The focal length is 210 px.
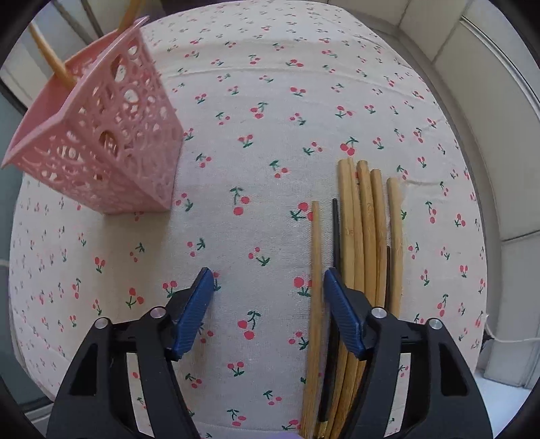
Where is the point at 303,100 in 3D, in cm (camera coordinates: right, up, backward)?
(2.8, 10.0, -15.2)

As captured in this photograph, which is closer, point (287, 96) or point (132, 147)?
point (132, 147)

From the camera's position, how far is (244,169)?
0.137 metres

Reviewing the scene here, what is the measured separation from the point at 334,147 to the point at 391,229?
7.2cm

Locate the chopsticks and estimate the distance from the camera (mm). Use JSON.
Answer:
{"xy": [368, 236], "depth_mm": 123}

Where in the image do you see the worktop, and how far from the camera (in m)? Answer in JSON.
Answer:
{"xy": [270, 101], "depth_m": 0.151}

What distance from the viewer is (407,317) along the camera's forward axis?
113mm

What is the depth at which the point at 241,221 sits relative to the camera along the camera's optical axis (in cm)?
12.8

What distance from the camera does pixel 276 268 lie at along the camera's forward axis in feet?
0.399

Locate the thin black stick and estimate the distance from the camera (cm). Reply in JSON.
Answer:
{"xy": [335, 233], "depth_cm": 12.6}

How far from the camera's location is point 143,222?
0.416 feet

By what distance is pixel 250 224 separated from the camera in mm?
128

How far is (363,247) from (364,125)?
0.333 ft

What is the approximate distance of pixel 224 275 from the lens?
0.120 m

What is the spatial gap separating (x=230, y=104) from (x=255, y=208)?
0.094 m

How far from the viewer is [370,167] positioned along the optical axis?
0.139 meters

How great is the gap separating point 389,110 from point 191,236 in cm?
20.2

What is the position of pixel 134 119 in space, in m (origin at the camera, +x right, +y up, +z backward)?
(-0.064, 0.047, -0.074)

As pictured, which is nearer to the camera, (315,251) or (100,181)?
(100,181)

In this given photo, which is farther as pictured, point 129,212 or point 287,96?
point 287,96
